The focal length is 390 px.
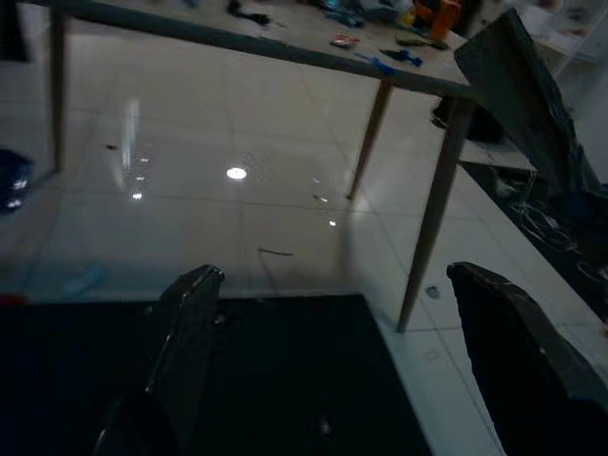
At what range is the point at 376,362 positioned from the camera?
1.00 meters

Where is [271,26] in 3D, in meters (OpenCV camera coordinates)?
(-0.063, -0.335, 0.649)

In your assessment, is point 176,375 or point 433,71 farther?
point 433,71

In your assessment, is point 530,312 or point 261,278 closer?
point 530,312

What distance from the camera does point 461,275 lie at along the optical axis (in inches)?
4.07

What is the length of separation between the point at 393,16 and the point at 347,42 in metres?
0.30

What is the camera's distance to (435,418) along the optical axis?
93.5 cm

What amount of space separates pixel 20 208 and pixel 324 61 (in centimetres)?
92.7

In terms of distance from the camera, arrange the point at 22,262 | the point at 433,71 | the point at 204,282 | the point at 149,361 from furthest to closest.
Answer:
the point at 22,262 → the point at 433,71 → the point at 204,282 → the point at 149,361

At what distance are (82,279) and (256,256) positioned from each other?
0.46m

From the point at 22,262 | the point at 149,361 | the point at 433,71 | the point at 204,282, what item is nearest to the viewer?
the point at 149,361

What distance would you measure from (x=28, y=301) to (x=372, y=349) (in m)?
0.83

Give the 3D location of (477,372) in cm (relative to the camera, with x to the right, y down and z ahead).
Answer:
(3.9, 3.4, 9.0)

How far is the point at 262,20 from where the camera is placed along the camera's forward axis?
0.65 meters

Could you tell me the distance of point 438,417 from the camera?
3.074ft

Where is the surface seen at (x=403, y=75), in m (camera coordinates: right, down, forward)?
(0.161, -0.256, 0.660)

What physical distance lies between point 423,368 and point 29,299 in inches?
38.26

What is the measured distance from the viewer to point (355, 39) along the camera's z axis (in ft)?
2.42

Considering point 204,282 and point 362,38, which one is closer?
point 204,282

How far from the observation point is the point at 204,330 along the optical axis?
83 millimetres

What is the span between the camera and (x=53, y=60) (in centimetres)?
101.4

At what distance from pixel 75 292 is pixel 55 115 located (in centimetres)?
53.4

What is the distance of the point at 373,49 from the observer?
717 mm
